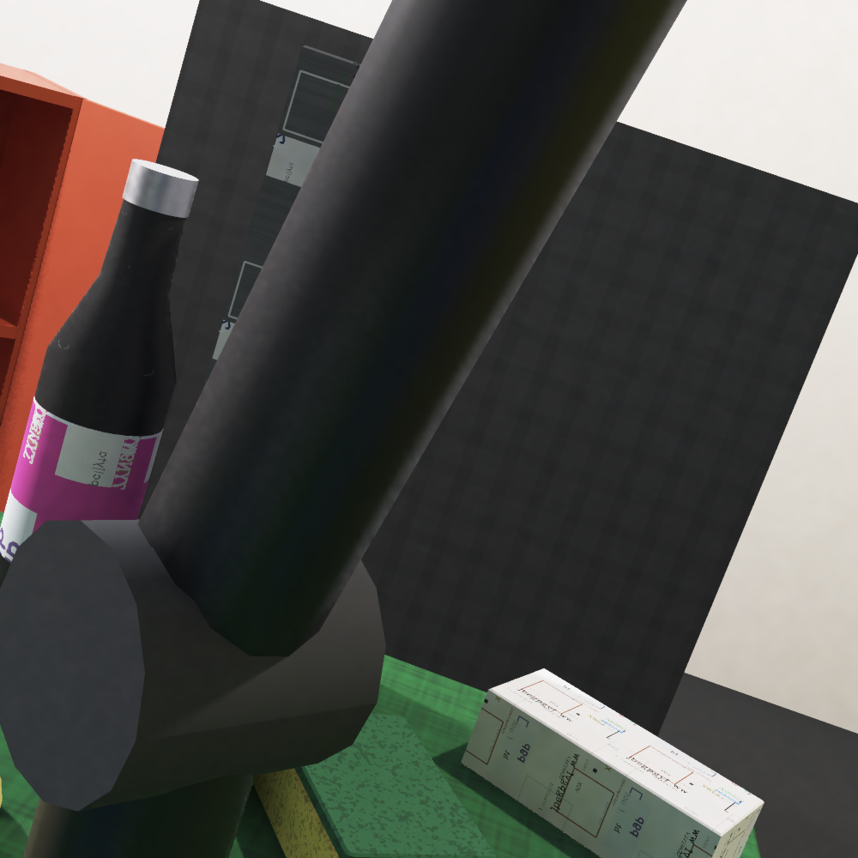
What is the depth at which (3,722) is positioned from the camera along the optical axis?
338mm

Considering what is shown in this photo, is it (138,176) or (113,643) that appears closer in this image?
(113,643)

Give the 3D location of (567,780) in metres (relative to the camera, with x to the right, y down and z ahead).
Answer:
(0.065, 0.164, 0.587)

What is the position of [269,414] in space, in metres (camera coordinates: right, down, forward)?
(-0.037, -0.003, 0.288)

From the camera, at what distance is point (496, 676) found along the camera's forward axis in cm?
106.2

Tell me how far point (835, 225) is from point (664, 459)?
0.22 metres

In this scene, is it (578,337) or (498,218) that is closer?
(498,218)

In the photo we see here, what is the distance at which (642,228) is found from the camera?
3.182ft

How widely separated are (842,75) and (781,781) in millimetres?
1472

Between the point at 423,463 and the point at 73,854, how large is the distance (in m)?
0.71

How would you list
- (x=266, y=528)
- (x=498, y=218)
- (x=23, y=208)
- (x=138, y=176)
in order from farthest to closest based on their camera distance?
(x=23, y=208), (x=138, y=176), (x=266, y=528), (x=498, y=218)

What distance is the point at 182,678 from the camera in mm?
302

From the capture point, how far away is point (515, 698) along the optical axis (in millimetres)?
608

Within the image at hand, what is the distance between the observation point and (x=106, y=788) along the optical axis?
302 mm

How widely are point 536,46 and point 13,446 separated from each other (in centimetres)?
150.7

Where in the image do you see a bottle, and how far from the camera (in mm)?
(106, 374), 552 mm

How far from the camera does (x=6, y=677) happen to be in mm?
337

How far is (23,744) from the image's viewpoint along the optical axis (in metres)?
0.33
